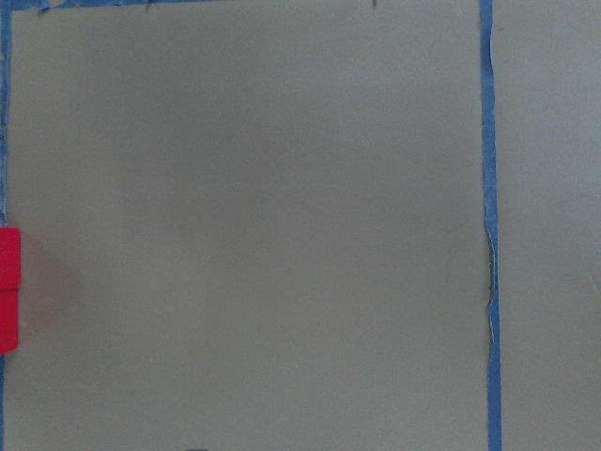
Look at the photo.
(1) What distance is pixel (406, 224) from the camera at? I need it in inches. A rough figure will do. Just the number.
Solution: 13
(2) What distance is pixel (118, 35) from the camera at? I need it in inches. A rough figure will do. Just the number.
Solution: 14
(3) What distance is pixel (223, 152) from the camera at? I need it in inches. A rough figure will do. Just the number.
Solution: 14
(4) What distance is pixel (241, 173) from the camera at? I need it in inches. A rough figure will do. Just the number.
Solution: 14
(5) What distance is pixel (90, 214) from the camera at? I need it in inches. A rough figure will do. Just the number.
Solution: 14
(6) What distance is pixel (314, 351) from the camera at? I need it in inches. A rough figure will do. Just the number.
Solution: 13
